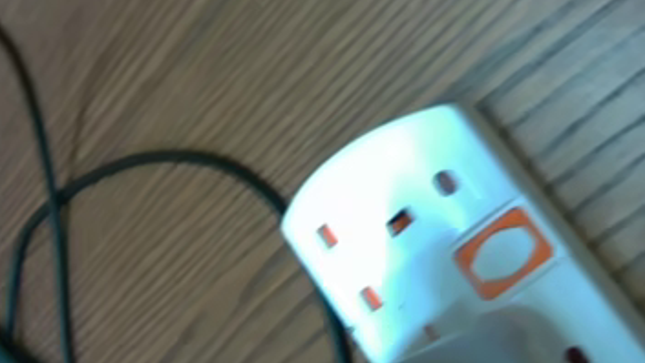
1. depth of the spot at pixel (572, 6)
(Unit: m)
0.150 m.
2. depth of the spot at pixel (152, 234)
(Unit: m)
0.260 m.
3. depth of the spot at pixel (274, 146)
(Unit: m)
0.216 m.
